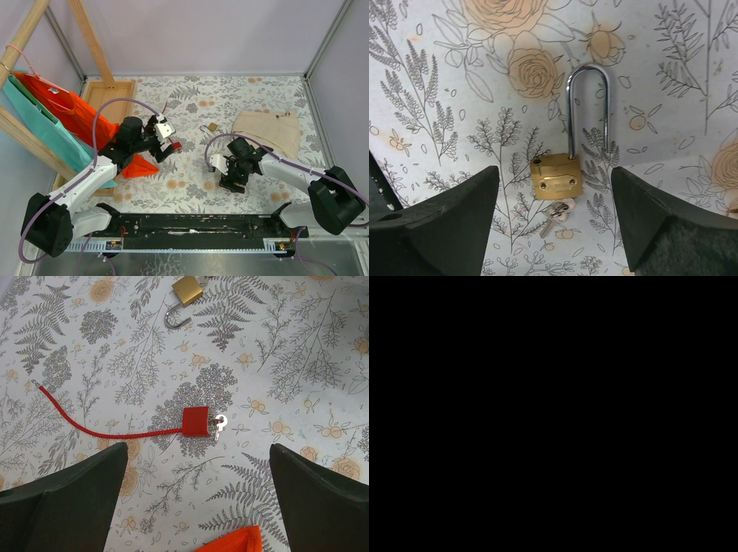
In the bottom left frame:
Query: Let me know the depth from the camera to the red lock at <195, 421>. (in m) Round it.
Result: Roughly 0.28 meters
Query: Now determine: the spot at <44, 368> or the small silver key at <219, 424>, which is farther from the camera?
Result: The spot at <44, 368>
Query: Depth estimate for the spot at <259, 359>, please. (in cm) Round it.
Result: Roughly 30 centimeters
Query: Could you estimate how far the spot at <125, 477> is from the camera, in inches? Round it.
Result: Roughly 12 inches
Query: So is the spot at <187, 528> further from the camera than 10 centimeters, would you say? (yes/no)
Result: Yes
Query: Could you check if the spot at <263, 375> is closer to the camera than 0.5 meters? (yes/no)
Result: Yes
